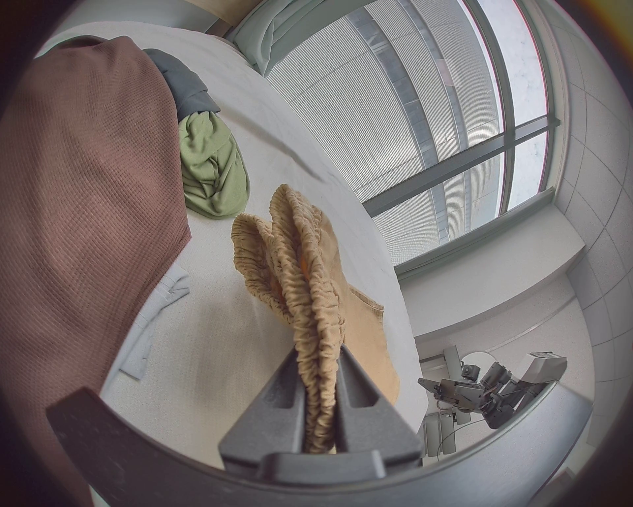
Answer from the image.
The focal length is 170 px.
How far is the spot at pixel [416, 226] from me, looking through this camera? About 159.2 centimeters.
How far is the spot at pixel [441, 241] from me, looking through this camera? About 173.6 centimeters.
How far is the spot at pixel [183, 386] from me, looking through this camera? About 8.2 centimeters.
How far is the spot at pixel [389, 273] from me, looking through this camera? About 97.6 centimeters.
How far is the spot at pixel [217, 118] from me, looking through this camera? About 15.6 centimeters.
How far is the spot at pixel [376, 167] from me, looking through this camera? About 118.3 centimeters.
